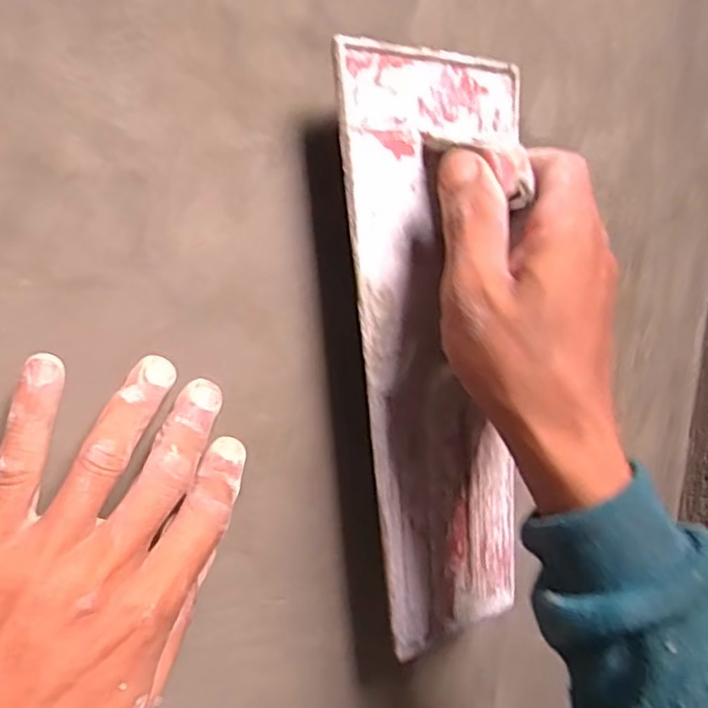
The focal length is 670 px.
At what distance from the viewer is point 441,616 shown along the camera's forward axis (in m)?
0.35

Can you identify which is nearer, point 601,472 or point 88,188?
point 601,472

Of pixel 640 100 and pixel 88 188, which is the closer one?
pixel 88 188

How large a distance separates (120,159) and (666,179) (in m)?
0.36

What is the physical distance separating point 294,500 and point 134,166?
0.18 metres

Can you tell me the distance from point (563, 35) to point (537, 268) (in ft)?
0.70

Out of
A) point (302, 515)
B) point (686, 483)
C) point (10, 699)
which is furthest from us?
point (686, 483)

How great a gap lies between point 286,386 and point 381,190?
10.4 cm

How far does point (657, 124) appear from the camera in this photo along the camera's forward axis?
44.5 centimetres

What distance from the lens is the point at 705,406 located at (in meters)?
0.49

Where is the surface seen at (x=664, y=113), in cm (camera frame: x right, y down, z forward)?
(20.9, -16.1, 44.8)

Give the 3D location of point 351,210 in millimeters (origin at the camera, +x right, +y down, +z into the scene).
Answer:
(-1, -64, 297)

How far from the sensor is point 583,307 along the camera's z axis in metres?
0.26

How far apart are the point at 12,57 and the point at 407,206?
0.17 m

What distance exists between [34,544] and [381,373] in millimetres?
159

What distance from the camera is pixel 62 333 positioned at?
10.83 inches

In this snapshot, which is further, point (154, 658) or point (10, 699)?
point (154, 658)

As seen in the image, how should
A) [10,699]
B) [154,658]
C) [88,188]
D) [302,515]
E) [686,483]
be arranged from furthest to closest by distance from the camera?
[686,483] > [302,515] > [88,188] > [154,658] > [10,699]

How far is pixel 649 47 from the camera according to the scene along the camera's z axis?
43.2 cm

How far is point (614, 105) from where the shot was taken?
42.2 cm

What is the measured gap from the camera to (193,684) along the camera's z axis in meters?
0.32

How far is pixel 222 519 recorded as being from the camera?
27.6 centimetres

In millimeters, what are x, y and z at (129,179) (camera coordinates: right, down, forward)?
(-94, -73, 280)
